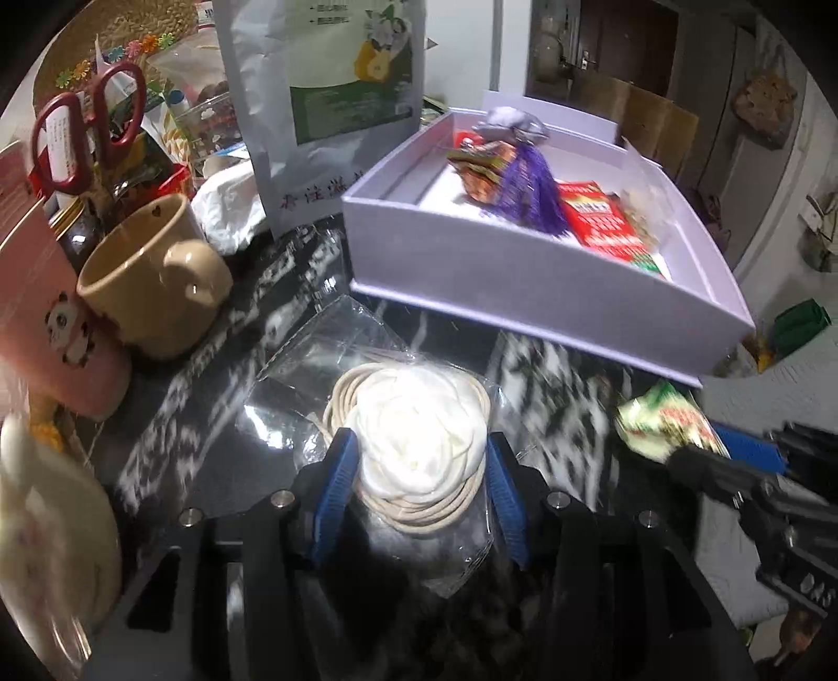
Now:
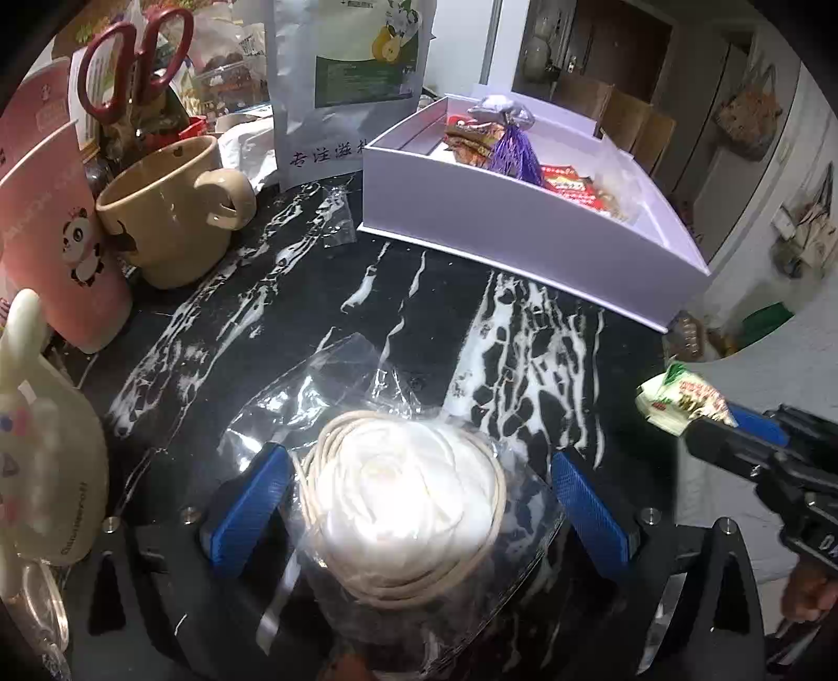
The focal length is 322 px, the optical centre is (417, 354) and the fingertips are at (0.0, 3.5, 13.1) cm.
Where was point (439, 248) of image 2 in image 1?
[439, 307]
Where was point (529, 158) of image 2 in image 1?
[544, 183]
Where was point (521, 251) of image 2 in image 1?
[534, 309]
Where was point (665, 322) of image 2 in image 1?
[703, 375]
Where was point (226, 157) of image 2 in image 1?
[206, 213]
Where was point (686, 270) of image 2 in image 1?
[727, 321]
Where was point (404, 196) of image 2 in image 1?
[395, 253]
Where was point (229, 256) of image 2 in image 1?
[220, 321]
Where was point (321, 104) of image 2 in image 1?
[304, 140]
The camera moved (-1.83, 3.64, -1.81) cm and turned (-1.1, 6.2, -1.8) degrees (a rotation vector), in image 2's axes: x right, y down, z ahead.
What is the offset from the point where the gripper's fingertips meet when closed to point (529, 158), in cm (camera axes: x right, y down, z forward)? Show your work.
Match in image 1: (544, 183)
Lens distortion: too large to triangulate
Depth ~ 20.5 cm
Right of the camera ~ 8.6 cm
Down from the camera ~ -15.1 cm
Offset = (right, down, depth) - fingertips = (8.6, -15.1, 20.5) - (0.0, 3.5, 13.1) = (8.6, -18.6, 7.4) cm
If I closed now, would that point be between the fingertips? no
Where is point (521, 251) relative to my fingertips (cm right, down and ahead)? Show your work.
Match in image 1: (534, 309)
Lens distortion: too large to triangulate
Depth ~ 17.4 cm
Right of the camera ~ 6.0 cm
Down from the camera ~ -6.0 cm
Offset = (right, down, depth) - fingertips = (6.0, -6.0, 17.4) - (0.0, 3.5, 13.1) = (6.0, -9.5, 4.3) cm
If I closed now, would that point be between the fingertips? no
